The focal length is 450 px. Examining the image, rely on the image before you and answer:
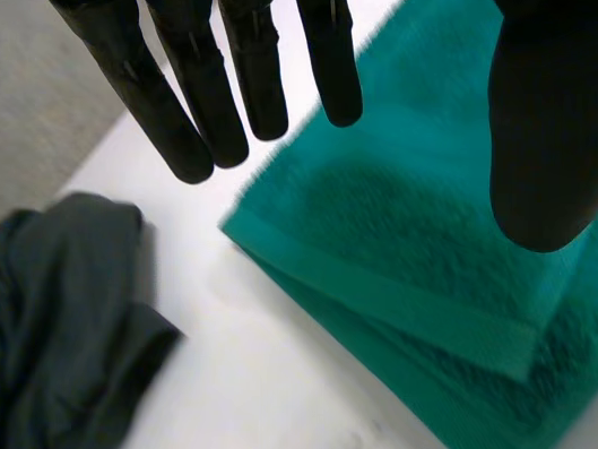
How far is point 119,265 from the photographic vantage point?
0.964 ft

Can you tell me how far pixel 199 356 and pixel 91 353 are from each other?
58 mm

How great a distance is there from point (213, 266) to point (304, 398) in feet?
0.38

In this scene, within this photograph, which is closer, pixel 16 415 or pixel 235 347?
pixel 235 347

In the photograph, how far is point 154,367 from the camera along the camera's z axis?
267 mm

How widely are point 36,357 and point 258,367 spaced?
0.20m

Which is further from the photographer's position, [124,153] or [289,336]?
[124,153]

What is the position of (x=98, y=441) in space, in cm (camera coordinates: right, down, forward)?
(-11.1, 12.0, 25.1)

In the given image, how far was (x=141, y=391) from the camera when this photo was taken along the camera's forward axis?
263 mm

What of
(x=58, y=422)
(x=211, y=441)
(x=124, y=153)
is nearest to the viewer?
(x=211, y=441)

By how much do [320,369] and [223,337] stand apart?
0.226 feet

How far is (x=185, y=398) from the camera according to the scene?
0.25 m

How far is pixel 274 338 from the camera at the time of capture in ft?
0.79

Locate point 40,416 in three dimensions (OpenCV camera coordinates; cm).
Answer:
(-16.7, 12.4, 29.5)

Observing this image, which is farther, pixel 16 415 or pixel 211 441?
pixel 16 415

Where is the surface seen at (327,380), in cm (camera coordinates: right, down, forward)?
(1.4, 7.5, 21.2)

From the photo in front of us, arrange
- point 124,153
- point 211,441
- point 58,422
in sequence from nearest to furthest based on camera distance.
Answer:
1. point 211,441
2. point 58,422
3. point 124,153

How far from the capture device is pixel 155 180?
41.5cm

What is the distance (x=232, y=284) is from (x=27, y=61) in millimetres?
449

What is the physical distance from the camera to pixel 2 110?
0.55 meters

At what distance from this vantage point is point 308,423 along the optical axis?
0.672 ft

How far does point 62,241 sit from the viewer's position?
319mm

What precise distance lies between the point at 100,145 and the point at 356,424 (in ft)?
1.79
